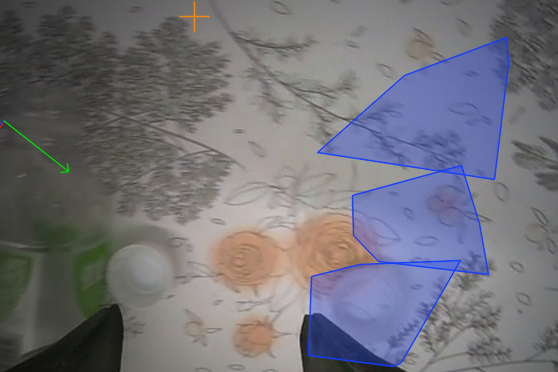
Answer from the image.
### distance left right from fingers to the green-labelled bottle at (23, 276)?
I'd say 0.074 m to the left.

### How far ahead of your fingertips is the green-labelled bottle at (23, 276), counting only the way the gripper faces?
Around 0.042 m forward.

